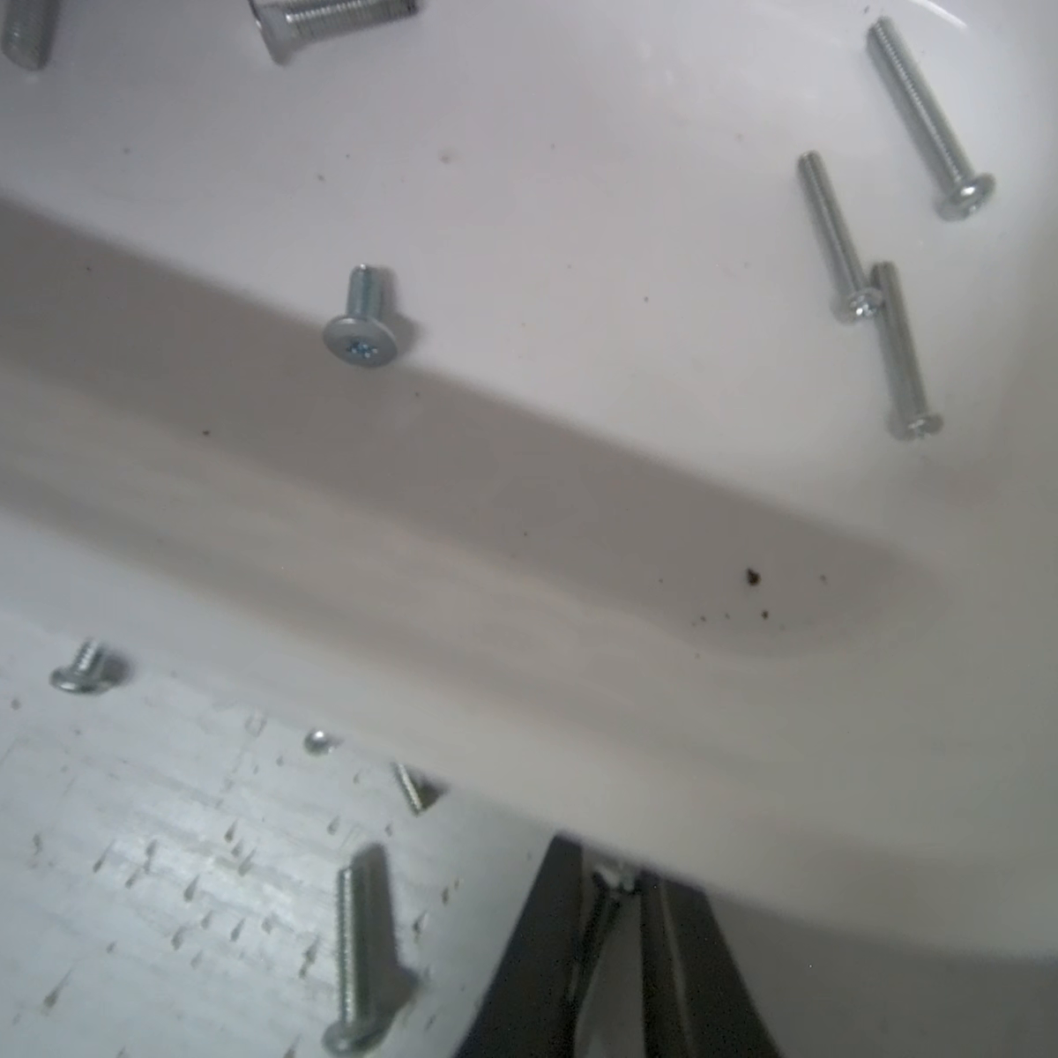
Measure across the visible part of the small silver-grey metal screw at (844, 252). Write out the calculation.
Physical span: about 3.4 cm
Endpoints: (813, 152), (865, 317)
Apparent span = sqrt((865 - 813)^2 + (317 - 152)^2) = 173 px
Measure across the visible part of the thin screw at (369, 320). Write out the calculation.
Physical span: about 1.5 cm
Endpoints: (350, 363), (385, 289)
Apparent span = sqrt((385 - 350)^2 + (363 - 289)^2) = 82 px
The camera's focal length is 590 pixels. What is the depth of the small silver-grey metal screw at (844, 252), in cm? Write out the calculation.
Depth = focal length * physical span / apparent span = 590 * 3.4 / 173 = 11.6 cm
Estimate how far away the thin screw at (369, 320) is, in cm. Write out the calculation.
Depth = focal length * physical span / apparent span = 590 * 1.5 / 82 = 10.8 cm
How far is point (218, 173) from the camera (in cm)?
11.5
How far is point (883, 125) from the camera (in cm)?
12.4
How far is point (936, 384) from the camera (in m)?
0.115
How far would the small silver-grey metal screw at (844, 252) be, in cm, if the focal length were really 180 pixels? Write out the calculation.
Depth = focal length * physical span / apparent span = 180 * 3.4 / 173 = 3.5 cm
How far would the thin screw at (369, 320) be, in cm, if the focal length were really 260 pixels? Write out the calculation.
Depth = focal length * physical span / apparent span = 260 * 1.5 / 82 = 4.8 cm
